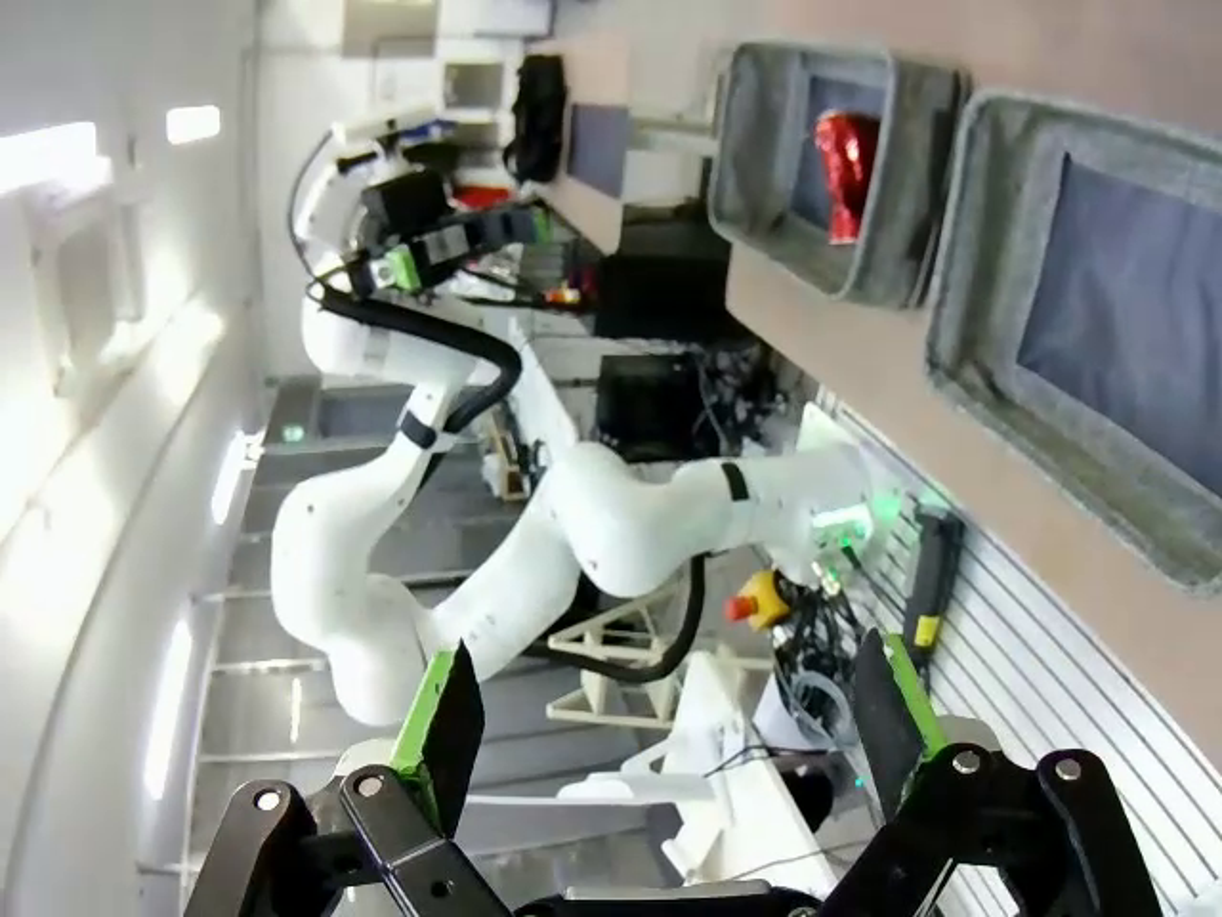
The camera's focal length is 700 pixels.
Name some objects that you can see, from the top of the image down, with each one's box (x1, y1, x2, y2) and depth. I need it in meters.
gray fabric storage bin: [708, 42, 960, 308]; 0.748 m
black backpack: [502, 55, 567, 183]; 2.110 m
gray fabric storage bin: [926, 92, 1222, 592]; 0.397 m
shiny red package: [813, 111, 880, 245]; 0.563 m

